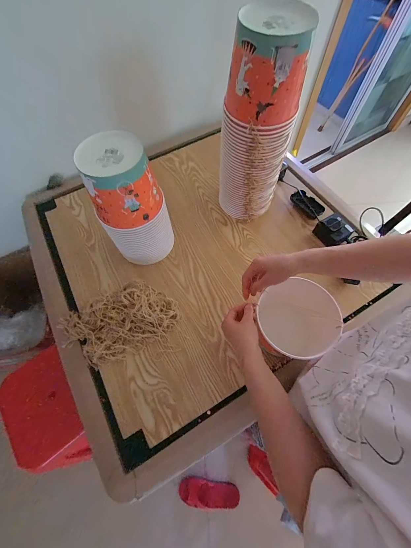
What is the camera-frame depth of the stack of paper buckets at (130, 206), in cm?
56.0
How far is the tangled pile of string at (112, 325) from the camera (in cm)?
57.2
